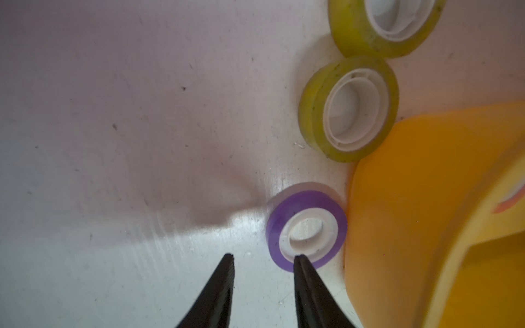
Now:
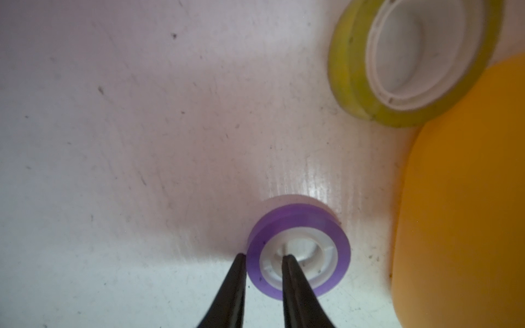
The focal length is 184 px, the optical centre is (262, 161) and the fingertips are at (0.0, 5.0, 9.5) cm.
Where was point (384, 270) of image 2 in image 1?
[339, 263]
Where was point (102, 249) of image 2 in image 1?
[98, 265]
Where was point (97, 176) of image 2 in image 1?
[101, 198]
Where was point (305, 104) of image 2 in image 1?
[282, 141]
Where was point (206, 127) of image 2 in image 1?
[205, 157]
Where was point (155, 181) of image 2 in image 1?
[157, 201]
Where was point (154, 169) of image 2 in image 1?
[157, 191]
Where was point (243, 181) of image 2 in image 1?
[233, 198]
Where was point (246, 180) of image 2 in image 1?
[235, 198]
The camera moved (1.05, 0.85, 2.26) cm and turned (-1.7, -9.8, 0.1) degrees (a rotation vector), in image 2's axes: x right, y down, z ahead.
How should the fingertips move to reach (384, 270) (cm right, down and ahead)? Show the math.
In image 1: (339, 263)
Lens distortion: small
Without the rotation = (339, 263) rotated by (1.7, 9.8, -0.1) degrees = (378, 265)
Parallax in x = 378 - 384 = -6 px, too small to triangulate
Depth by eye ≈ 10.5 cm
Right of the camera ≈ 7.0 cm
Down from the camera ≈ 5.8 cm
Offset = (right, down, depth) - fingertips = (7.0, 5.8, 10.5) - (0.0, 5.0, 9.5) = (7.0, 0.8, 1.0) cm
Is that point where the fingertips would close? no
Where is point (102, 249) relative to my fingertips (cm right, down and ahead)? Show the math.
In image 1: (98, 265)
Lens distortion: small
Without the rotation = (98, 265) rotated by (1.7, 9.8, -0.1) degrees = (149, 246)
Parallax in x = 149 - 102 = 47 px
Pixels from centre = 149 - 262 = -113 px
Depth = (focal length · move right - pixels from centre · move ahead) / parallax = (184 · 1.05 - (-113) · 2.26) / 47 = (193.2 - (-255.38)) / 47 = 448.58 / 47 = 9.5 cm
Right of the camera ≈ -8.3 cm
Down from the camera ≈ 4.3 cm
Offset = (right, down, depth) - fingertips = (-8.3, 4.3, 9.5) - (0.0, 5.0, 9.5) = (-8.3, -0.7, 0.0) cm
Is that point where the fingertips would close? no
